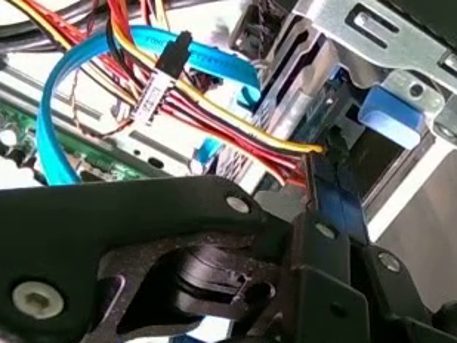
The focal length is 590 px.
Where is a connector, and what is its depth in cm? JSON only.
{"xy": [175, 55], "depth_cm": 13.9}
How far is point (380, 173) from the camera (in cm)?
16.7
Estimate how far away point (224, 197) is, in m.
0.113
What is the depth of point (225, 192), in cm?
11.4
